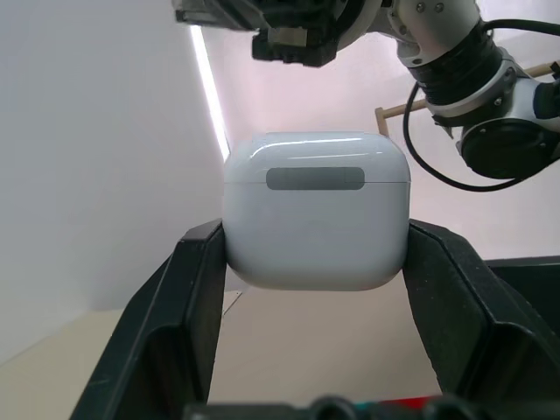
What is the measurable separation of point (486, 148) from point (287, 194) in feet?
0.810

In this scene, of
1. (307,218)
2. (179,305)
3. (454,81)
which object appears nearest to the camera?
(179,305)

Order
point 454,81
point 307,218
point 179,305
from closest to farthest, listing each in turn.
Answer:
1. point 179,305
2. point 307,218
3. point 454,81

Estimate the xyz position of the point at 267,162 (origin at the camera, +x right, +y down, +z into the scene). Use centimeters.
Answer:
(-0.3, -1.2, 8.6)

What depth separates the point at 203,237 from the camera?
83 mm

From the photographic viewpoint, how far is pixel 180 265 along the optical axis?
0.235ft

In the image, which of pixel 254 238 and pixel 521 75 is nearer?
pixel 254 238

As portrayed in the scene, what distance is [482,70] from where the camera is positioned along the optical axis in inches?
9.54

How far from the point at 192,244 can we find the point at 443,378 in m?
0.061

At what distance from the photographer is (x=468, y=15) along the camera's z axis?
0.735 ft

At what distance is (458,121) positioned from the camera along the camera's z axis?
0.268 meters

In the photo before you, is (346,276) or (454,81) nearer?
(346,276)

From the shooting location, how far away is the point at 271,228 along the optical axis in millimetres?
88

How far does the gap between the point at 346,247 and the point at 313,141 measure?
0.028 m

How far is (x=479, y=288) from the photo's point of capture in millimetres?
63

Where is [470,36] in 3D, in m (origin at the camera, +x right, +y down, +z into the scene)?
(0.129, -0.120, 0.231)

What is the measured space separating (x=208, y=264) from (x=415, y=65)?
0.783 feet

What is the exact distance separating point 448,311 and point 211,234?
0.056 metres

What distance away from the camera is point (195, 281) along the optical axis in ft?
0.222

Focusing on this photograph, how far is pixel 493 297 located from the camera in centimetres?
6.1

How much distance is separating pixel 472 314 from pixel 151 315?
58 mm

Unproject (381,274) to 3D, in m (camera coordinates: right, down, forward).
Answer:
(0.026, 0.016, 0.088)

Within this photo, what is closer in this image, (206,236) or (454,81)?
(206,236)
